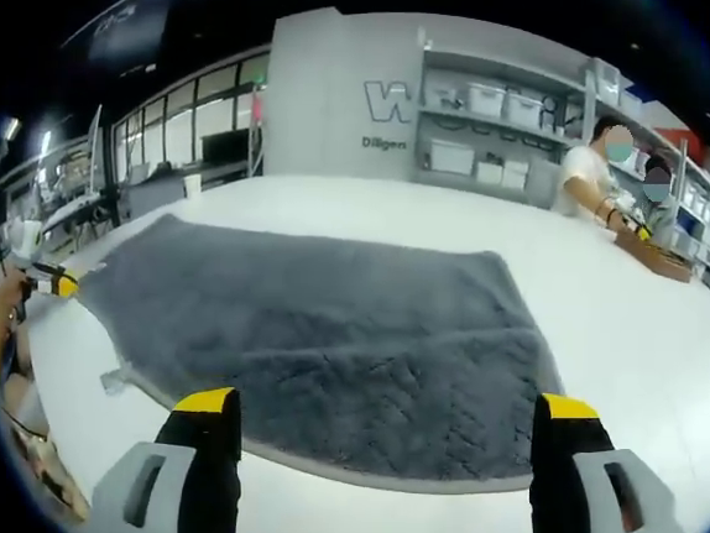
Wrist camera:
- I'd like to know the distance between the person near <584, 178> and the spot at <412, 356>.
(A) 7.3 feet
(B) 4.2 feet
- B
- What's the depth of the spot at <412, 356> in this frame?
(A) 1.1 feet
(B) 0.6 feet
(C) 0.2 feet
(D) 0.3 feet
- B
- From this vantage point, how far off is the person near <584, 178>?
(A) 5.5 feet
(B) 2.7 feet
- B
